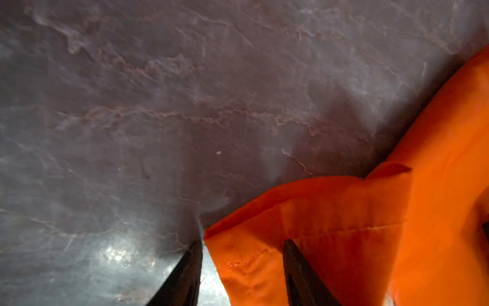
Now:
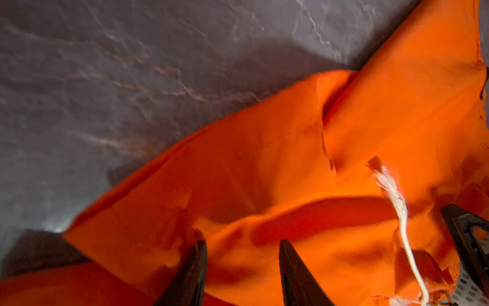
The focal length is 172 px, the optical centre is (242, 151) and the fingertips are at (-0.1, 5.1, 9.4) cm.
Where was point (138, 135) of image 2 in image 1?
[143, 287]
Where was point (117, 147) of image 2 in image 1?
[126, 298]
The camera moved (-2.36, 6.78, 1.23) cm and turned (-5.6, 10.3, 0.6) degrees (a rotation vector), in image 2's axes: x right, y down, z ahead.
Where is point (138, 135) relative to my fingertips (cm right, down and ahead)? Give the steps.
Match in image 1: (143, 287)
Lens distortion: small, but non-square pixels can throw off triangulation
Depth by eye: about 7.7 cm
Right of the camera = (x - centre x) * depth / focal length = (138 - 242) * 7.7 / 172 = -4.7 cm
Down from the camera = (y - centre y) * depth / focal length = (135 - 151) * 7.7 / 172 = -0.7 cm
Offset = (right, down, depth) - fingertips = (-4.7, -0.7, 7.7) - (-0.1, 5.1, 9.4) = (-4.6, -5.8, -1.7) cm
Would closing now pinch that exact spot? no
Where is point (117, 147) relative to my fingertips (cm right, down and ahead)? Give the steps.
Match in image 1: (126, 298)
Lens distortion: small
With the camera's turn undone = (126, 298) rotated by (5.6, -10.3, -0.6) degrees = (89, 291)
Disparity in y = 291 - 147 = 144 px
Pixels from centre = 291 - 151 = 140 px
Depth = (focal length * move down - pixels from centre * move ahead) / disparity = (172 * 6.78 - 140 * 1.23) / 144 = (1166.16 - 172.2) / 144 = 993.96 / 144 = 6.9 cm
Right of the camera = (x - centre x) * depth / focal length = (117 - 242) * 6.9 / 172 = -5.0 cm
Down from the camera = (y - centre y) * depth / focal length = (147 - 151) * 6.9 / 172 = -0.2 cm
Offset = (right, down, depth) - fingertips = (-5.0, -0.2, 6.9) - (-0.1, 5.1, 9.4) = (-4.9, -5.3, -2.5) cm
Would closing now pinch that exact spot? no
